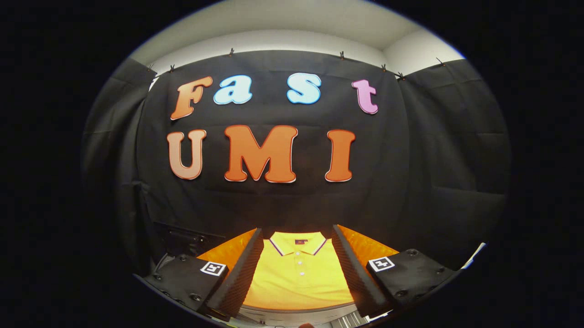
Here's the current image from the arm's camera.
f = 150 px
1. What's the range from the camera to point x=409, y=152?
852 millimetres
2. What is the distance between the camera and point x=399, y=243?
833 millimetres
3. How much more remote from the camera is point x=388, y=75 than point x=176, y=201?
152 millimetres
